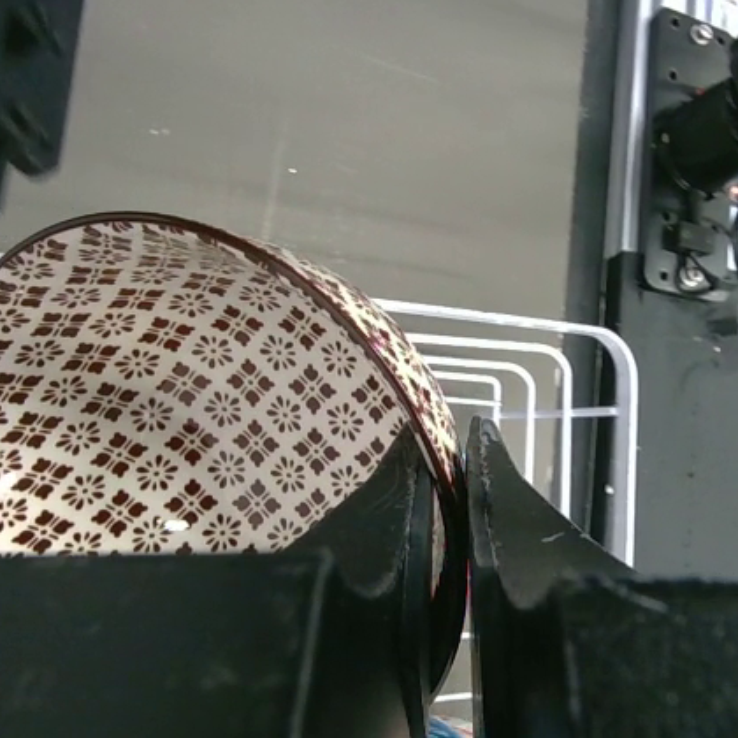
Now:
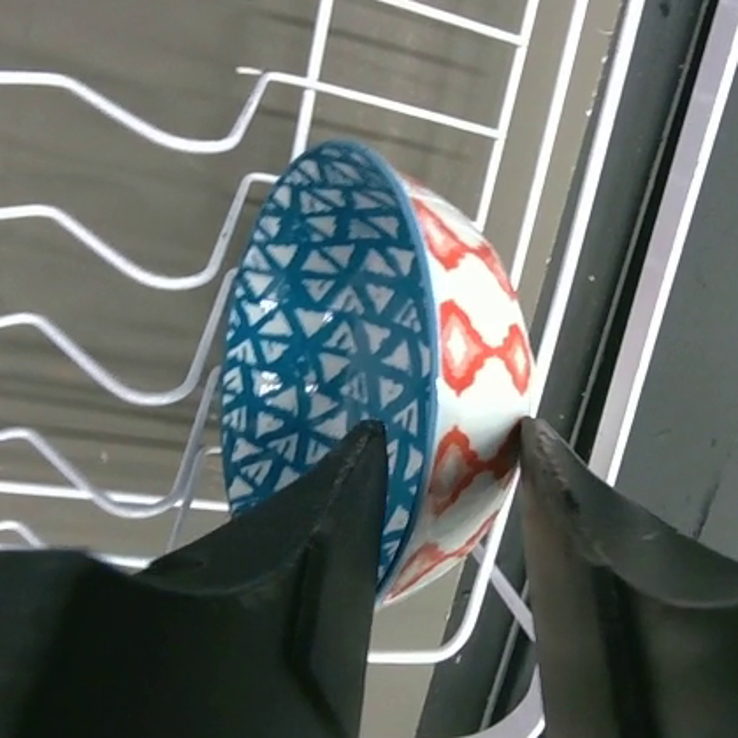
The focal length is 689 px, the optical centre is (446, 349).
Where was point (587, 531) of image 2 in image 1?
on the gripper
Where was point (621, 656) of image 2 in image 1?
on the gripper
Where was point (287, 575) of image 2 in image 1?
on the gripper
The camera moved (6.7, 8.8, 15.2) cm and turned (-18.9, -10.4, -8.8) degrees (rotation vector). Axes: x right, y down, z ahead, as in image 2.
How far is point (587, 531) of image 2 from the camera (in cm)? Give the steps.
Same point in image 1: it moves with the camera, so can't triangulate
Depth by eye ≈ 8.7 cm
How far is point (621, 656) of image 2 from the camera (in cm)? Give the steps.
Same point in image 1: it moves with the camera, so can't triangulate
Depth by eye ≈ 5.9 cm
